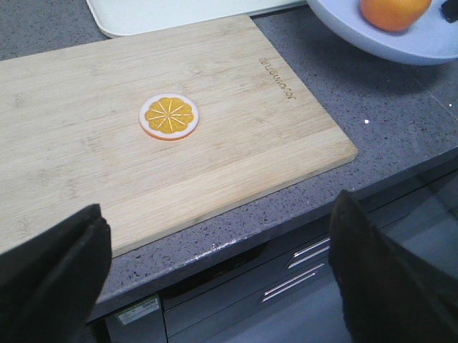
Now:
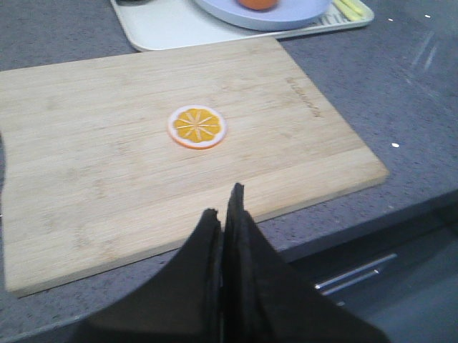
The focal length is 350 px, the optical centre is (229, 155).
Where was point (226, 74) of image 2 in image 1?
[198, 58]
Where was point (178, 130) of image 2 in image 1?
[150, 121]
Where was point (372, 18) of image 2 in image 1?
out of view
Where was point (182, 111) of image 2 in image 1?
[154, 101]
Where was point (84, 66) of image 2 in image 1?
[50, 58]
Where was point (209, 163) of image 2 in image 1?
[182, 153]
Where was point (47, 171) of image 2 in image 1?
[20, 172]
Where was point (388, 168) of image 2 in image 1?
[357, 147]
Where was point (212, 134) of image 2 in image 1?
[185, 124]
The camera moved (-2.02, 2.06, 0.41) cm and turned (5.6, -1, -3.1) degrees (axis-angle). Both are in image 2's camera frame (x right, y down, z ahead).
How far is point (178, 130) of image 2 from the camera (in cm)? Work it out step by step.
In image 1: (150, 121)
Lens distortion: small
Corrected for the turn = (150, 121) rotated by (-5.6, 1, 3.1) degrees = (158, 151)
Shift in y = 151 - 130 = 21 px
Pixels from centre = 151 - 155 = -4 px
Depth = (focal length * move down - pixels from centre * move ahead) / shift = (350 * 2.06 - (-4) * 0.41) / 21 = (721 - (-1.64)) / 21 = 722.64 / 21 = 34.4 cm
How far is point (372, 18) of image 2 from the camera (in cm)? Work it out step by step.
In image 1: out of view, so can't triangulate
Depth: about 52.9 cm
